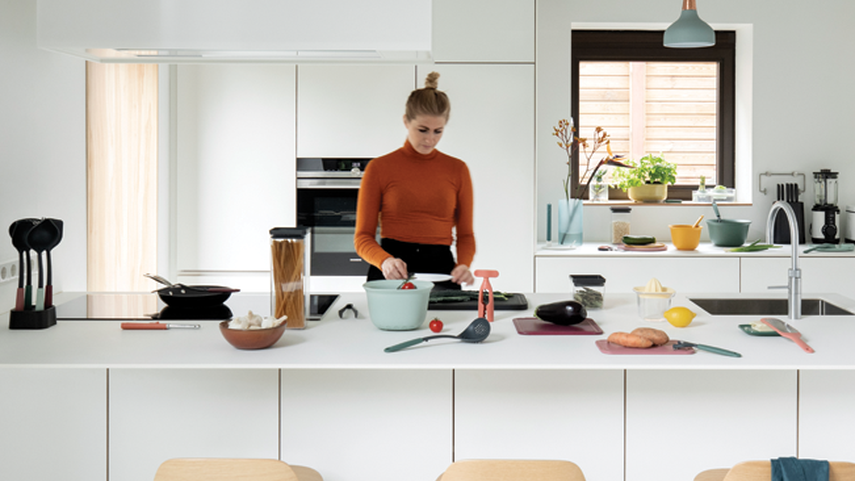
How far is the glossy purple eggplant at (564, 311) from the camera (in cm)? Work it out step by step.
Endpoints: (536, 316), (586, 310)
Real size ≈ 13.1 cm
Size in the image = √((586 − 536)² + (316 − 310)²) = 50 px
Focal length ≈ 930 px
Depth = focal length × real size / size in the image = 930 × 13.1 / 50 = 243.7 cm
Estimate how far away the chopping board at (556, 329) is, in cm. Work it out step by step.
Endpoints: (514, 326), (599, 326)
Real size ≈ 22.7 cm
Size in the image = 599 − 514 = 85 px
Depth = focal length × real size / size in the image = 930 × 22.7 / 85 = 248.4 cm
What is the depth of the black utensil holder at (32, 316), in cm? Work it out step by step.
Endpoints: (9, 321), (56, 316)
Real size ≈ 12.9 cm
Size in the image = √((56 − 9)² + (321 − 316)²) = 47 px
Depth = focal length × real size / size in the image = 930 × 12.9 / 47 = 255.3 cm
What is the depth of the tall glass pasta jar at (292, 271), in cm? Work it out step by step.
Endpoints: (289, 227), (289, 327)
Real size ≈ 26.4 cm
Size in the image = 327 − 227 = 100 px
Depth = focal length × real size / size in the image = 930 × 26.4 / 100 = 245.5 cm
